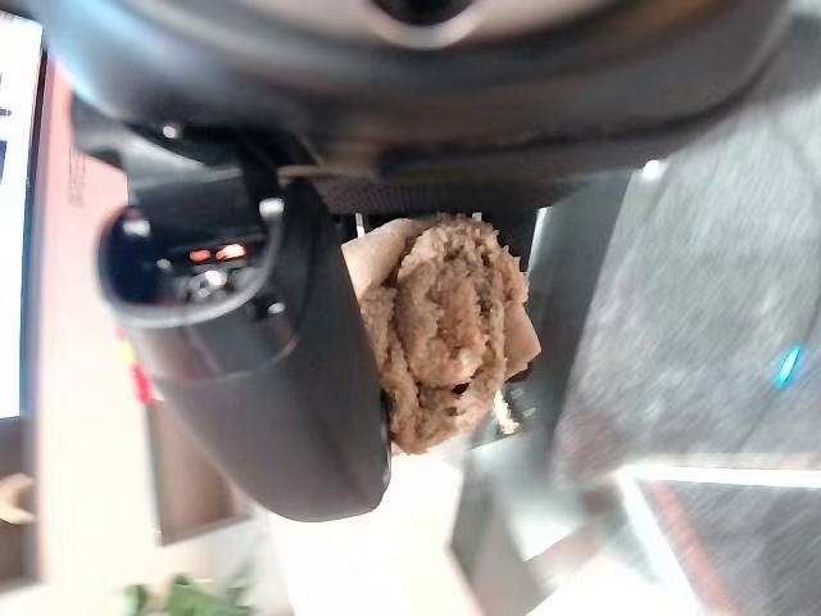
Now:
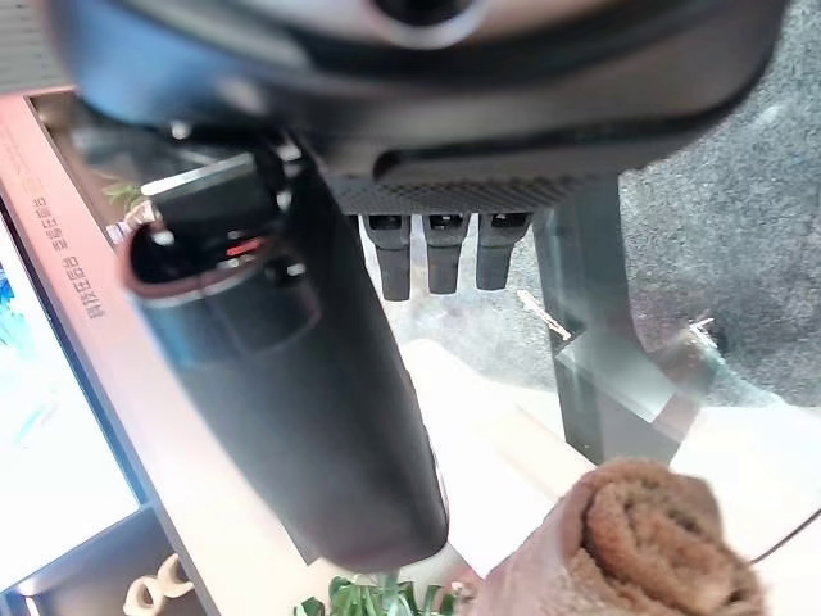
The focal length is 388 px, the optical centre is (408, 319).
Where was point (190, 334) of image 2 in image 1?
on the gripper
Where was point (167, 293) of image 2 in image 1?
on the gripper
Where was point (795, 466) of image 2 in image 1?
out of view
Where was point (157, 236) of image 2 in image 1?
on the gripper
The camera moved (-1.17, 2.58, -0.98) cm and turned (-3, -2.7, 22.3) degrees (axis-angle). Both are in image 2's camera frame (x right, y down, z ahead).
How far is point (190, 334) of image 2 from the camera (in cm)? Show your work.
Match in image 1: it moves with the camera, so can't triangulate
Depth ≈ 5.1 cm
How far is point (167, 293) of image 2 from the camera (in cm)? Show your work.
Match in image 1: it moves with the camera, so can't triangulate
Depth ≈ 4.8 cm
